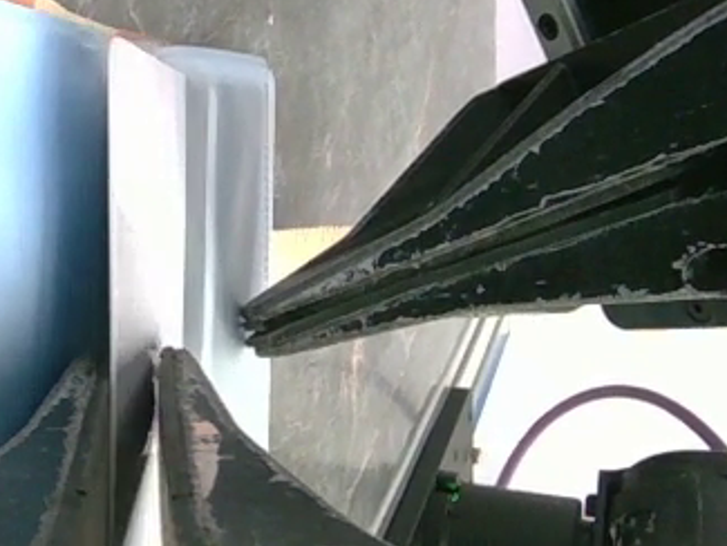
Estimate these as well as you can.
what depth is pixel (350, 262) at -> 179 mm
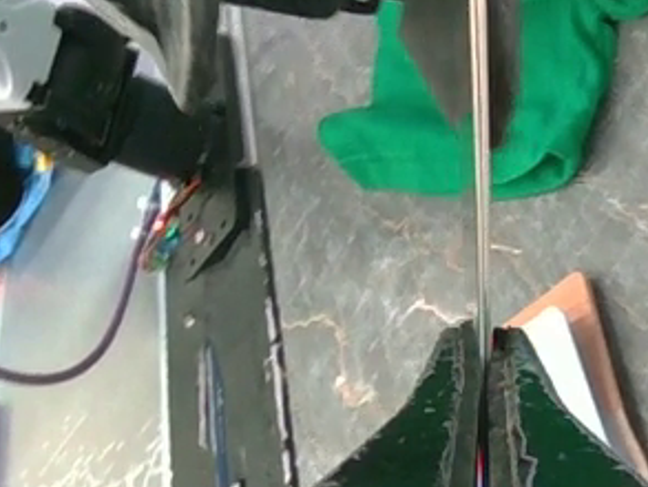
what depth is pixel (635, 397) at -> 310 mm
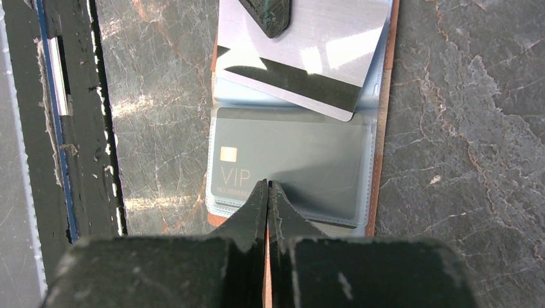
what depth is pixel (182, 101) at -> 196 mm
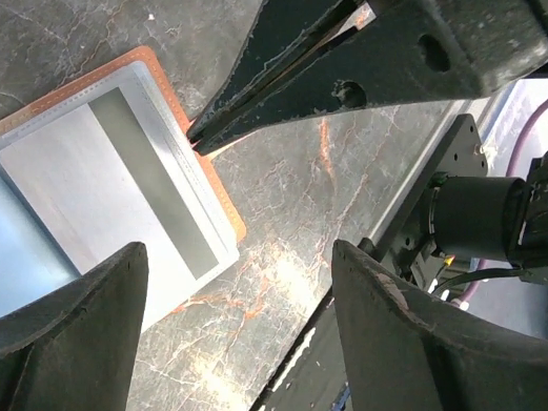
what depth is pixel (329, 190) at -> 293 mm
